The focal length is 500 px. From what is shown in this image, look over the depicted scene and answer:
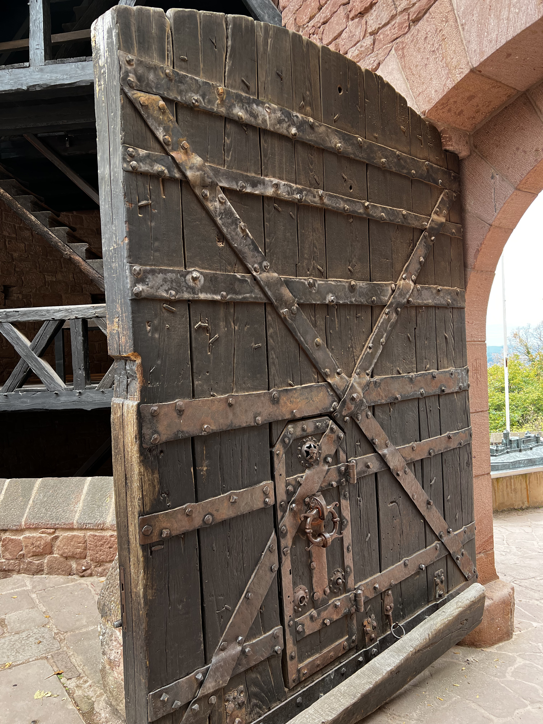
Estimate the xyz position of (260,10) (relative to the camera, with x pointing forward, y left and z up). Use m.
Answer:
(3.64, 0.08, 2.57)

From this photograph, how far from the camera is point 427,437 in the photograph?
8.84 feet

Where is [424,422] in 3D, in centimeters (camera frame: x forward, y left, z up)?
(268, -82, -33)

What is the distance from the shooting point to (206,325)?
171 centimetres

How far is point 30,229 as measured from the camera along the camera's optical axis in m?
8.39

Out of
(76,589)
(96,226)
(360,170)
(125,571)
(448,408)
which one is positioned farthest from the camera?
(96,226)

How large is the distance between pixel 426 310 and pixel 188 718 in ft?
6.89

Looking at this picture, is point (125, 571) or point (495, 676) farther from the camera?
point (495, 676)

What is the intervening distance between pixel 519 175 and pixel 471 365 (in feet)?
3.73

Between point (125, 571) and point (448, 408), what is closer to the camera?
point (125, 571)

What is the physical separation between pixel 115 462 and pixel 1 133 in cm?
567

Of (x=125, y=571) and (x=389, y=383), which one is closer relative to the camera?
(x=125, y=571)

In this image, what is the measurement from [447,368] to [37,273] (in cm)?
774

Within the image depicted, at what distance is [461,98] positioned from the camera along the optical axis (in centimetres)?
250

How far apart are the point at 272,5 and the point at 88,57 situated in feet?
6.05

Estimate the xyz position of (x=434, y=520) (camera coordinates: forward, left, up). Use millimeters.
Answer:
(2686, -879, -854)

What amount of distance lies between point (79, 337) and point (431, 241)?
12.3 feet

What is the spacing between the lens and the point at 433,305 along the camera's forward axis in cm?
270

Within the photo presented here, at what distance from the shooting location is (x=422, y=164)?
2590mm

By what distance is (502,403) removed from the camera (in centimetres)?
2270

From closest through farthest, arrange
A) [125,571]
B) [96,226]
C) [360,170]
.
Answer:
[125,571], [360,170], [96,226]

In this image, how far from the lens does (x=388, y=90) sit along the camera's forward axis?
2402 millimetres

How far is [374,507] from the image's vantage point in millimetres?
2365
